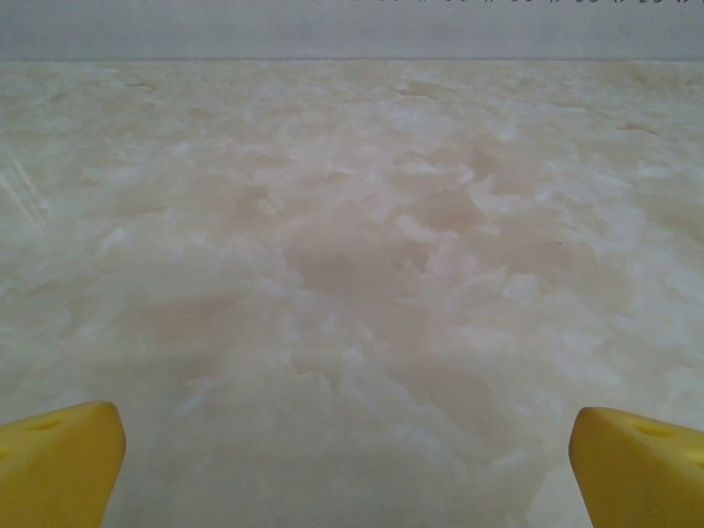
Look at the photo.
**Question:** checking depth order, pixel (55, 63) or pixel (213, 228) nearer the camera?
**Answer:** pixel (213, 228)

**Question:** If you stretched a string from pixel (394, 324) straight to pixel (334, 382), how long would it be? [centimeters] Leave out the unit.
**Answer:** 3.8

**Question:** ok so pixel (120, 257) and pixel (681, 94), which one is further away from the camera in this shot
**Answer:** pixel (681, 94)

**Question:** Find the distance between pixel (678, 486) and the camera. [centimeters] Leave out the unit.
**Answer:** 6.7

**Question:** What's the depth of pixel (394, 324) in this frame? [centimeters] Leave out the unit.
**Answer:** 19.8

